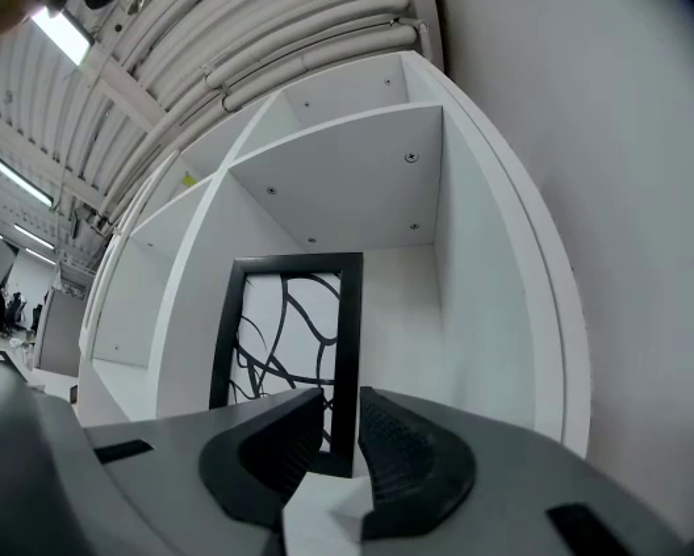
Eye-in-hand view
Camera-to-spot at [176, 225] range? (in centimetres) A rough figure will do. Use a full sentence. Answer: The spot at [176, 225] appears at a camera distance of 32 centimetres.
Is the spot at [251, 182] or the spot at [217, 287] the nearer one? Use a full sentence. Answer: In the depth comparison of the spot at [251, 182] and the spot at [217, 287], the closer one is the spot at [217, 287].
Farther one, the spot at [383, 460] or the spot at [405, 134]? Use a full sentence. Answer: Out of the spot at [383, 460] and the spot at [405, 134], the one further from the camera is the spot at [405, 134].
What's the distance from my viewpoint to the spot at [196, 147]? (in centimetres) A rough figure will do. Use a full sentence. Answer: Along the camera's viewing axis, the spot at [196, 147] is 46 centimetres out.
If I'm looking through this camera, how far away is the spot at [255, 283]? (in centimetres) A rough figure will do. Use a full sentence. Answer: The camera is separated from the spot at [255, 283] by 15 centimetres.
